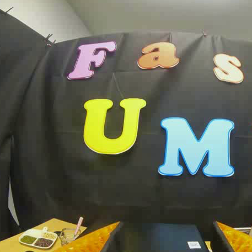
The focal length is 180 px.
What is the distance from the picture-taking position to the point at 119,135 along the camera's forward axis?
0.808m

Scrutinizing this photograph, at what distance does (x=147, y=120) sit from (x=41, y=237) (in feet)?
2.487

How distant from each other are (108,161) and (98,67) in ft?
1.888

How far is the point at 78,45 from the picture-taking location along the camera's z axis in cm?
102.6

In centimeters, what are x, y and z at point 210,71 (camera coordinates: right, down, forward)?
(40.4, -33.5, 79.0)

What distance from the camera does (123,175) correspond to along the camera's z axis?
76.1cm

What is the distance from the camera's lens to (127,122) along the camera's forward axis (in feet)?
2.654

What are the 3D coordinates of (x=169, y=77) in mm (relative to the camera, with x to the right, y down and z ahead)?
(198, -277, 826)

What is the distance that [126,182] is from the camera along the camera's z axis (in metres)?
0.751

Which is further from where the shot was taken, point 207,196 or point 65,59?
point 65,59

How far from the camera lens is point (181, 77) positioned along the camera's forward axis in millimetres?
813

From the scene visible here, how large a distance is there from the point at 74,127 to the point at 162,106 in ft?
1.460

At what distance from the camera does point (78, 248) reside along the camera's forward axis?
85 mm

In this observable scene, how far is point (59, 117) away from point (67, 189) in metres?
0.421

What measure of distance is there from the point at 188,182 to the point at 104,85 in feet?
2.187

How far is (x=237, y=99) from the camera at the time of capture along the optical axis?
0.728 metres

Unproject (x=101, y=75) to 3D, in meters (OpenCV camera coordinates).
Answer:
(-0.145, -0.307, 0.914)

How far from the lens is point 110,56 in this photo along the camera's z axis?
94.0 cm

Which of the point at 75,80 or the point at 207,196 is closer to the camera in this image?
the point at 207,196

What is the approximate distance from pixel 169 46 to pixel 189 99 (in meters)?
0.379

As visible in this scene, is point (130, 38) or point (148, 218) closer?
point (148, 218)
